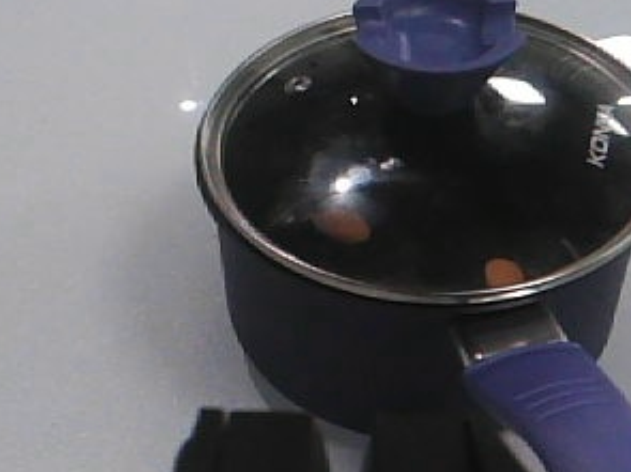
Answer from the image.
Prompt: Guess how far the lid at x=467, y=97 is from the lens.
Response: approximately 0.353 meters

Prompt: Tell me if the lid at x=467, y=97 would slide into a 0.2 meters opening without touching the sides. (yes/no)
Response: yes

